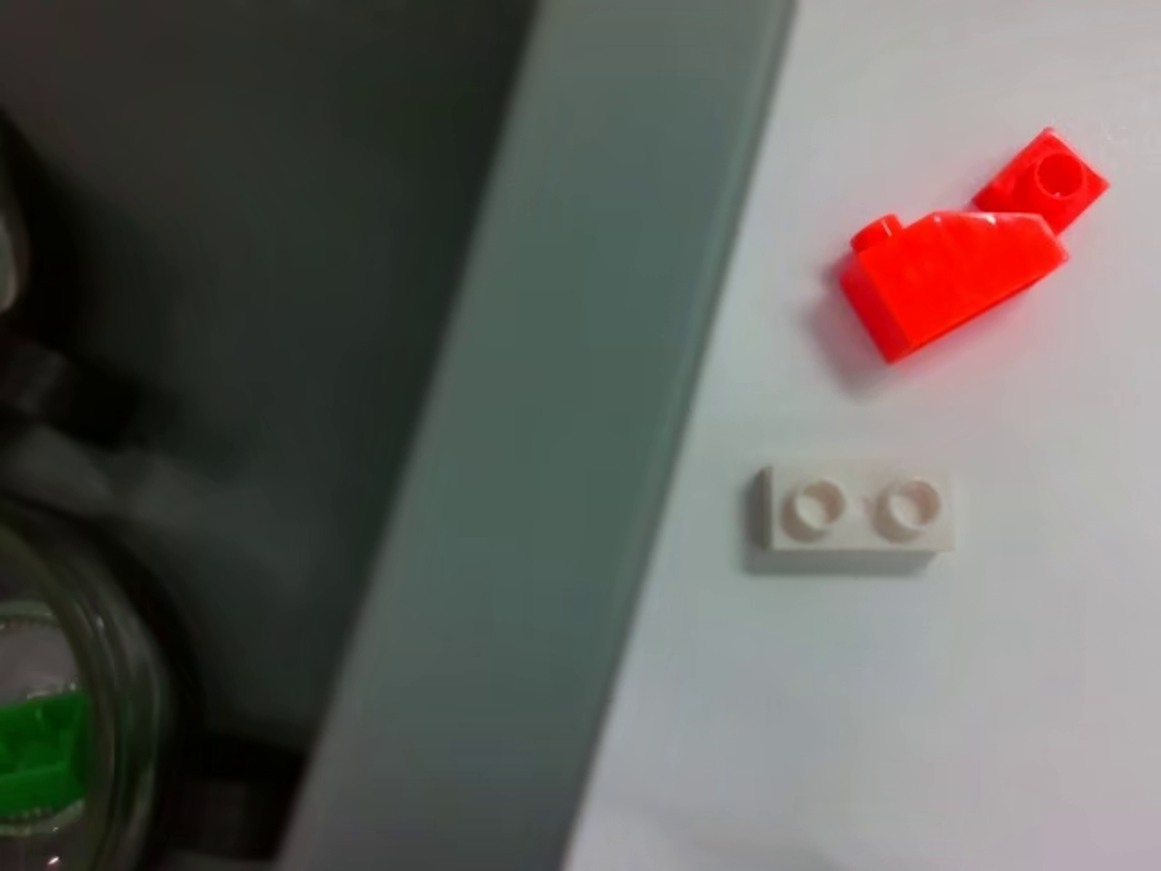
The width of the white block at column 824, row 507 is 15 mm.
The span of the white block at column 824, row 507 along its longest direction is 32 mm.
